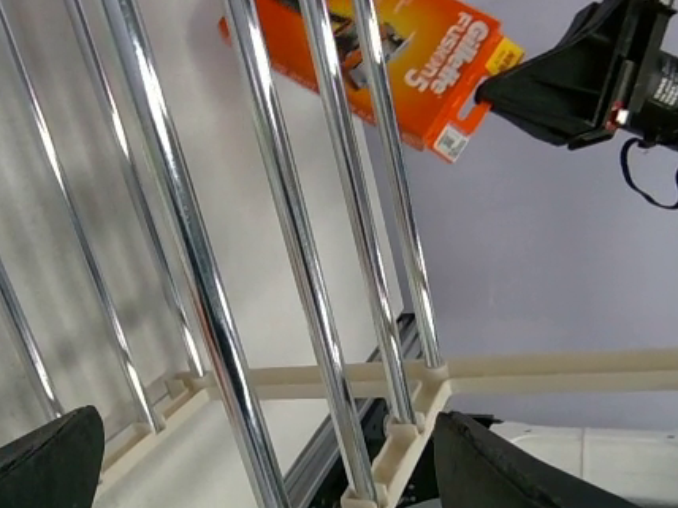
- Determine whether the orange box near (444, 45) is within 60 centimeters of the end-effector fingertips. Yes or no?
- Yes
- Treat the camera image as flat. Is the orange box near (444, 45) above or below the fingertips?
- Above
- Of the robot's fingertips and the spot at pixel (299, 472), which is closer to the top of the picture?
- The robot's fingertips
